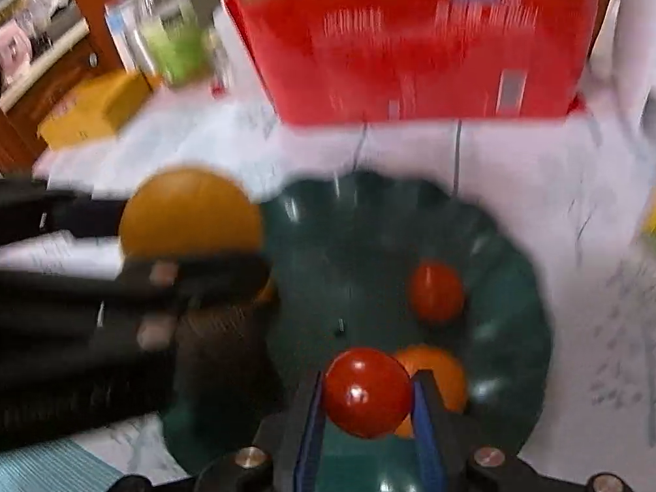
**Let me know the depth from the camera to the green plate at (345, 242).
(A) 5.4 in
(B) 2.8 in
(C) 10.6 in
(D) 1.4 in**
(C) 10.6 in

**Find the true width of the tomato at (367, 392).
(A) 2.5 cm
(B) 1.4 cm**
(A) 2.5 cm

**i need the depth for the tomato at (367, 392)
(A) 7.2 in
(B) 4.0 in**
(B) 4.0 in

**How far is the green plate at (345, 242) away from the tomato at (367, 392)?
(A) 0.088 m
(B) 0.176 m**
(B) 0.176 m

